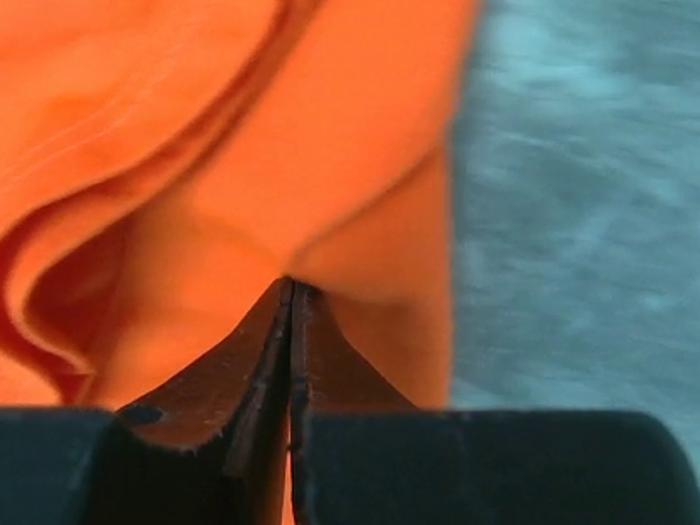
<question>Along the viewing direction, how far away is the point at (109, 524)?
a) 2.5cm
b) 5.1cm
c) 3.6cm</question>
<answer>c</answer>
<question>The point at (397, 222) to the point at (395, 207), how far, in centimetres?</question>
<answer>0.3cm.</answer>
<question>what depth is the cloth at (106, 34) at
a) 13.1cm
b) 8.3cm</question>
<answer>a</answer>
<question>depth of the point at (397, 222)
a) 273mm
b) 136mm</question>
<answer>b</answer>
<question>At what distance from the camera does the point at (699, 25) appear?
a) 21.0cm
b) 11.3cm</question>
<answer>b</answer>
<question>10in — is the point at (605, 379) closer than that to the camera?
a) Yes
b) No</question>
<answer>a</answer>
